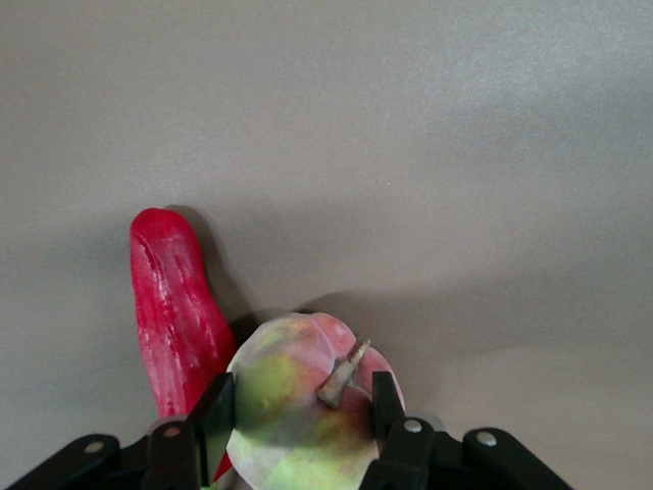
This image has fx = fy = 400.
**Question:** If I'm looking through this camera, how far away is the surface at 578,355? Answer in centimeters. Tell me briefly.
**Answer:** Seen from the camera, the surface at 578,355 lies at a depth of 19.6 centimeters.

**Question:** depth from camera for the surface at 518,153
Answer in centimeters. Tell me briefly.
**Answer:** In this image, the depth of the surface at 518,153 is roughly 17.9 centimeters.

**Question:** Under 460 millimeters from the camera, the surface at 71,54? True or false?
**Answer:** true

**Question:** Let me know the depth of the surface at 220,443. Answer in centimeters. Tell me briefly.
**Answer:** The range from the camera to the surface at 220,443 is 13.5 centimeters.

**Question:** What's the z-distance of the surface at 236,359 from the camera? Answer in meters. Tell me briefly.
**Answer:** The range from the camera to the surface at 236,359 is 0.156 meters.

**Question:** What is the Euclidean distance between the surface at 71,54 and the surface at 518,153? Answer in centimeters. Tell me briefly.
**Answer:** Taking depth into account, the surface at 71,54 and the surface at 518,153 are 21.6 centimeters apart.

